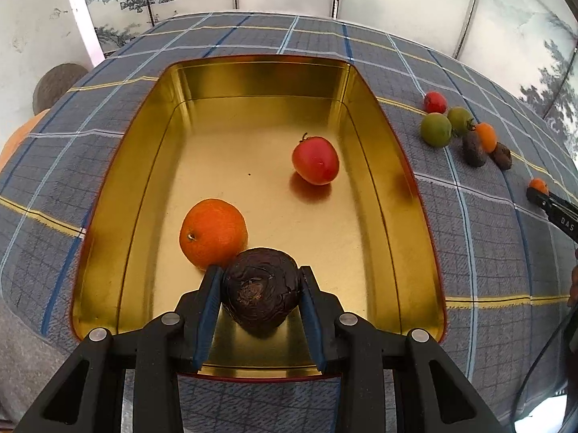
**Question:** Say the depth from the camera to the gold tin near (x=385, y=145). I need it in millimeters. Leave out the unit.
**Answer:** 147

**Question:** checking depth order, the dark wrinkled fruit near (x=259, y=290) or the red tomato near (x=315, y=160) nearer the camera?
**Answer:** dark wrinkled fruit

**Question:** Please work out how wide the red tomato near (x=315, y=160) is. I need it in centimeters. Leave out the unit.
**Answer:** 3.4

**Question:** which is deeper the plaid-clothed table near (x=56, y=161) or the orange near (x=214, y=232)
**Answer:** plaid-clothed table

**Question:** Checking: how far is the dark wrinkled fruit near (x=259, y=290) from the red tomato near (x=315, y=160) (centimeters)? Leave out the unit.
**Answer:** 9.5

